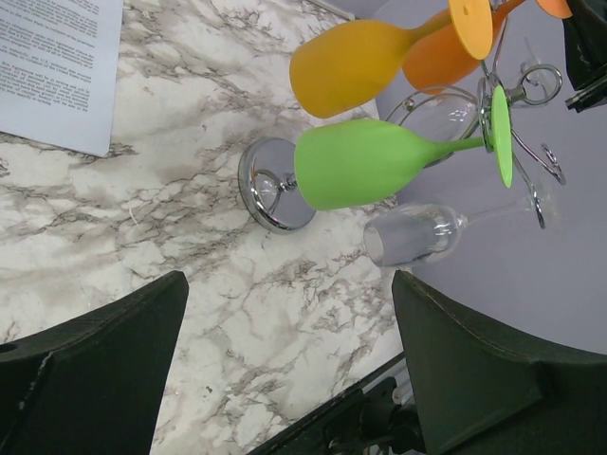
viewer distance to the surface at (67,102) = 14.8 inches.
foreground pick, the surface at (578,319) vs the surface at (198,139) = The surface at (198,139).
the surface at (110,109) depth from viewpoint = 16.0 inches.
